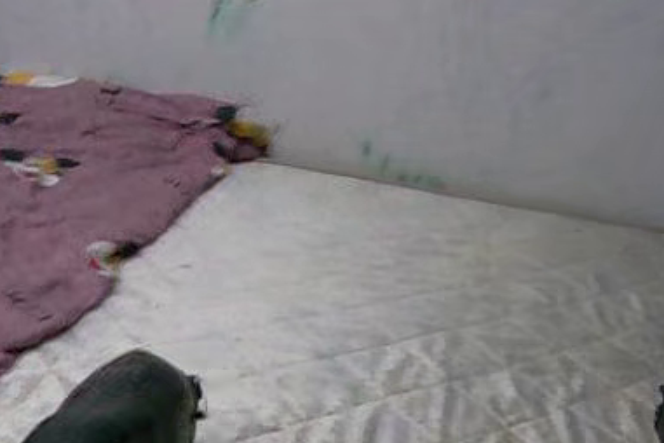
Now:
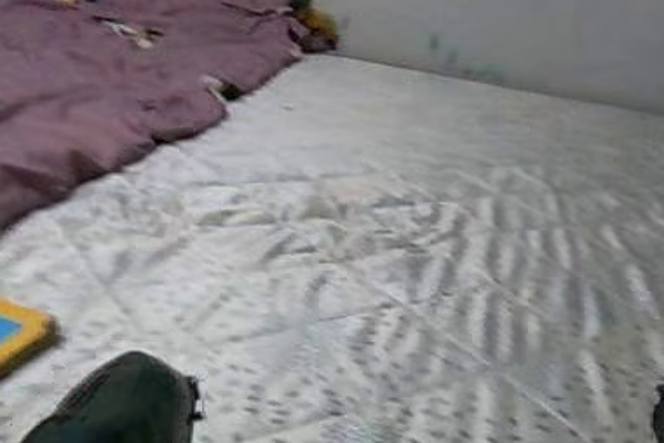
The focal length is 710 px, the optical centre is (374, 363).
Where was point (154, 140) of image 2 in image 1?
[11, 353]
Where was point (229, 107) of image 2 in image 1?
[122, 270]
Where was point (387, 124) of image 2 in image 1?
[290, 281]
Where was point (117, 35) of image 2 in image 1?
[18, 178]
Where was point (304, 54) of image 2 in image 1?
[230, 167]
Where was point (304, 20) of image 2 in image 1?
[230, 131]
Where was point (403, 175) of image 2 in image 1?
[281, 376]
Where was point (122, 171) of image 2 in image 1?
out of view
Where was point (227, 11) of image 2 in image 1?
[149, 125]
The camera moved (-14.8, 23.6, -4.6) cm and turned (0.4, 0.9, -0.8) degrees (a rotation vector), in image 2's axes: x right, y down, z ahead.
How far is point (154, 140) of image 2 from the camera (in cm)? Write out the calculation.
In image 1: (11, 353)
Lens distortion: small
Corrected for the turn = (11, 353) rotated by (-0.4, -0.9, 0.8) degrees = (-3, 353)
Shift in y = 353 − 140 = 213 px
Pixels from centre = 353 − 363 = -10 px
Depth = (focal length × move down − pixels from centre × move ahead) / shift = (710 × 23.6 − (-10) × (-4.6)) / 213 = (16756 − 46) / 213 = 16710 / 213 = 78.5 cm
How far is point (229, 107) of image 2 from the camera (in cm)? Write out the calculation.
In image 1: (122, 270)
Lens distortion: small
Corrected for the turn = (122, 270) rotated by (-0.4, -0.9, 0.8) degrees = (111, 271)
Shift in y = 271 − 107 = 164 px
Pixels from centre = 271 − 363 = -92 px
Depth = (focal length × move down − pixels from centre × move ahead) / shift = (710 × 23.6 − (-92) × (-4.6)) / 164 = (16756 − 423.2) / 164 = 16332.8 / 164 = 99.6 cm
